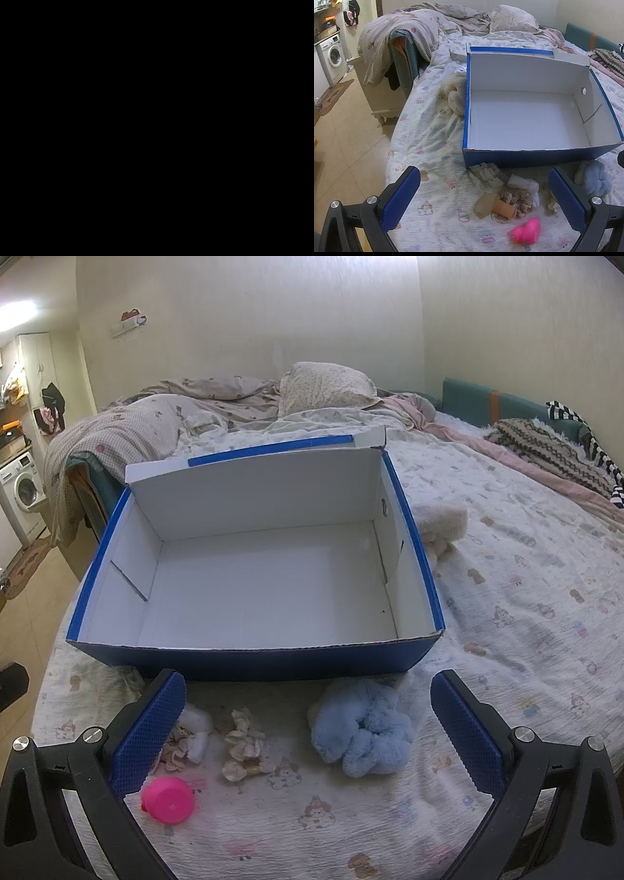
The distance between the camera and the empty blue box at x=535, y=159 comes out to 0.250 metres.
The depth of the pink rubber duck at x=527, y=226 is 0.191 metres.
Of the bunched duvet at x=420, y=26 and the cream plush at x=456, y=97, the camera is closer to the cream plush.
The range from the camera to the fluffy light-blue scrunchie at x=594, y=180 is 0.219 metres.
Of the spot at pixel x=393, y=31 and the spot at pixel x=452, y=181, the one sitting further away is the spot at pixel x=393, y=31.
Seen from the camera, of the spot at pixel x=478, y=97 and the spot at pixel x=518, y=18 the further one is the spot at pixel x=518, y=18.
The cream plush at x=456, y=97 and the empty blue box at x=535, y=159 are 0.246 metres apart.
